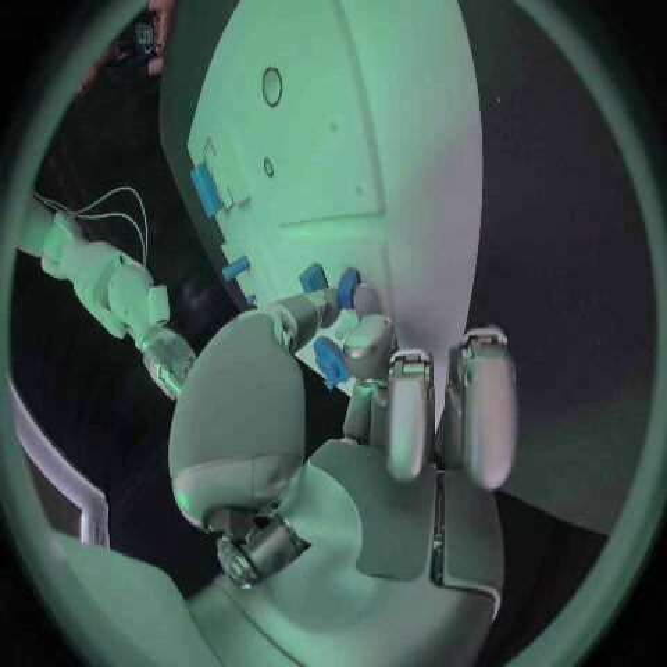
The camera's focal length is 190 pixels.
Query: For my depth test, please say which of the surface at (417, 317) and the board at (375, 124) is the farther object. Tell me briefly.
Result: The surface at (417, 317) is the more distant one.
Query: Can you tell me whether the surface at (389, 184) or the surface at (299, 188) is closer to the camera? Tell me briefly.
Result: The surface at (389, 184) is in front.
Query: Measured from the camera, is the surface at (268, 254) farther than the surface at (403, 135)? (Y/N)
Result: Y
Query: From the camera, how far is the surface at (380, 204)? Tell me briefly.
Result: The surface at (380, 204) sits about 88 millimetres away.
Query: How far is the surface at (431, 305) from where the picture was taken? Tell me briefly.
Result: It's 105 millimetres away.
